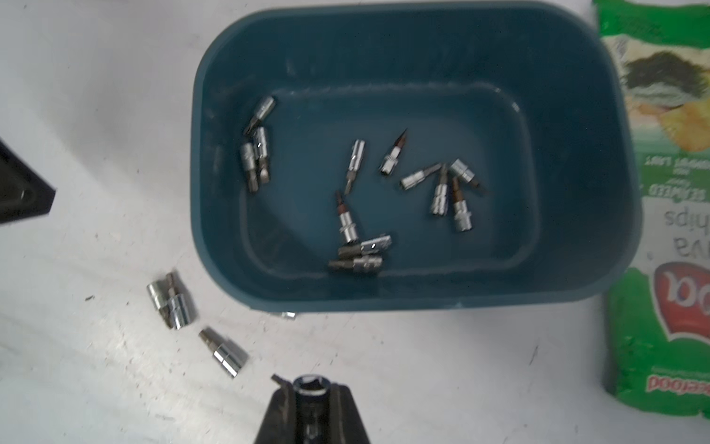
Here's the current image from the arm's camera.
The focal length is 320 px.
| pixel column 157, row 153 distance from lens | 22.2 cm. |
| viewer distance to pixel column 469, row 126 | 25.6 cm. |
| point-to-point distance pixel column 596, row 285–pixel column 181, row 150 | 27.1 cm. |
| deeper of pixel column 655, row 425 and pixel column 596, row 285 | Pixel column 655, row 425. |
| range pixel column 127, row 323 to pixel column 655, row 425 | 36.8 cm. |
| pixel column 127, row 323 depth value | 20.2 cm. |
